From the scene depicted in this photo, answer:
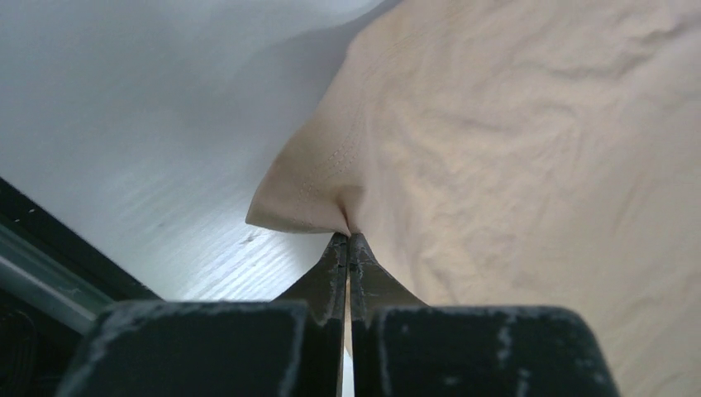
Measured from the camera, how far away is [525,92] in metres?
0.227

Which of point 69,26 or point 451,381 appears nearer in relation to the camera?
point 451,381

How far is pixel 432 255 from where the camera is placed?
0.232 metres

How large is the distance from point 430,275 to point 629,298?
26.1cm

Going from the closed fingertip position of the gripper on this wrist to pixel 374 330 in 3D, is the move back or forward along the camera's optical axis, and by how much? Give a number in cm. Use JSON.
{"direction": "back", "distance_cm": 10.9}

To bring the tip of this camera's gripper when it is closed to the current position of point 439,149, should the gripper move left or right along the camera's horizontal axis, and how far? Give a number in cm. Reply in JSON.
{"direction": "right", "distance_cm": 5.3}

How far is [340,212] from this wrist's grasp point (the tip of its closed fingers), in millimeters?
20

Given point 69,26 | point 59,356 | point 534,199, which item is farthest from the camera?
point 534,199

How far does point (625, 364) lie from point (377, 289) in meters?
0.453

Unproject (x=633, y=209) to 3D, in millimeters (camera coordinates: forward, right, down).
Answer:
(314, 250, 10)

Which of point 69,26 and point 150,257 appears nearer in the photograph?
point 69,26

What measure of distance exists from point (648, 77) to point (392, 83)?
0.747ft

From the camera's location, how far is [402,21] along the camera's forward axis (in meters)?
0.181

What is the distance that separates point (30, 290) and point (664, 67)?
0.426m

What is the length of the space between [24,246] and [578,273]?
370 mm

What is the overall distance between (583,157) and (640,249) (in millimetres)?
146

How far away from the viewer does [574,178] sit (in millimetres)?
269

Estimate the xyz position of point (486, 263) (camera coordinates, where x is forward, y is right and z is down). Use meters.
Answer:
(0.255, 0.096, 0.046)

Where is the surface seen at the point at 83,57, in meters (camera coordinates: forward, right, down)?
(0.135, -0.103, -0.054)

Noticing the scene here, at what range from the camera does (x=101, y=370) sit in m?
0.031

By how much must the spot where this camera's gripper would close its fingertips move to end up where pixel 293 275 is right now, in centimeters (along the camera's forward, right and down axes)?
(4.7, -3.2, 2.3)

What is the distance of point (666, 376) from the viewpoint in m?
0.446

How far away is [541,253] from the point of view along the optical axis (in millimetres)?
278

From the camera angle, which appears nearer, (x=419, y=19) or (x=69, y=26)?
(x=69, y=26)

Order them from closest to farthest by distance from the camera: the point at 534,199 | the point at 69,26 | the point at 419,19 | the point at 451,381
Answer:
the point at 451,381 → the point at 69,26 → the point at 419,19 → the point at 534,199

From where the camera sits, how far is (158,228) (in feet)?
0.531

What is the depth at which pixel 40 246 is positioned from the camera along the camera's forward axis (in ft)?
0.480
